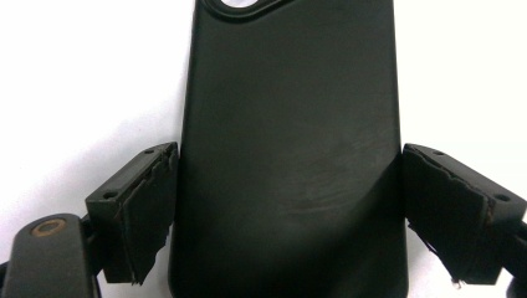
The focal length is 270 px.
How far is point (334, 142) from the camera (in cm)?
8.7
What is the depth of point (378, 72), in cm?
9.2
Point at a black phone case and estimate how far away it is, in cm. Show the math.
Position in the image: (290, 229)
Edges: (182, 149), (399, 149)
Apparent size = 399 - 182 = 217 px
True size ≈ 7.0 cm
Depth = focal length × true size / apparent size = 270 × 7.0 / 217 = 8.7 cm
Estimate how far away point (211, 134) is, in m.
0.088
